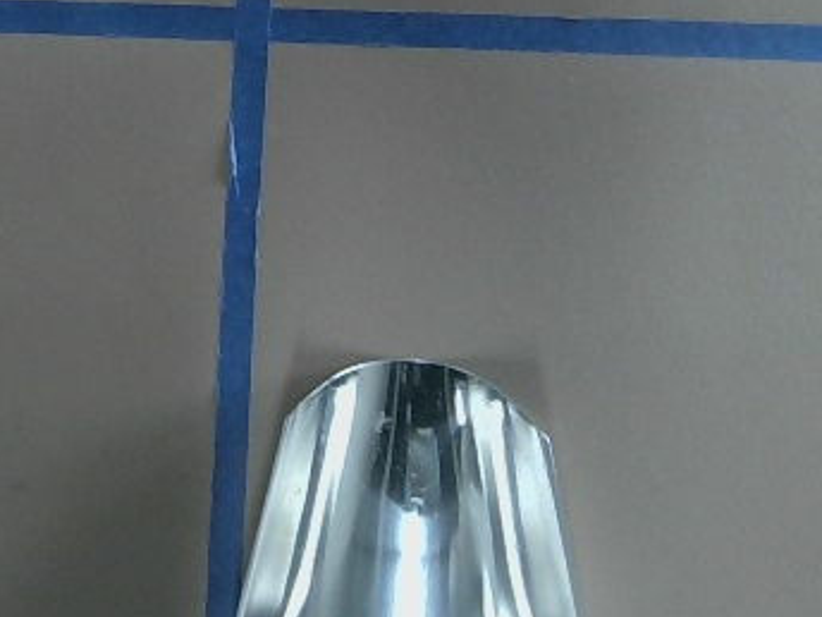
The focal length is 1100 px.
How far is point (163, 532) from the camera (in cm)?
32.7
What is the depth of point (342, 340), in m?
0.32
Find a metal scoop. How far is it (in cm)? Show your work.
Position in the image: (405, 565)
Edge pixels: (252, 558), (567, 558)
Apparent size = 567 - 252 = 315 px
Actual size ≈ 8.6 cm
Depth = focal length * actual size / apparent size = 1100 * 8.6 / 315 = 30.0 cm
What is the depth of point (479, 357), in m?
0.32
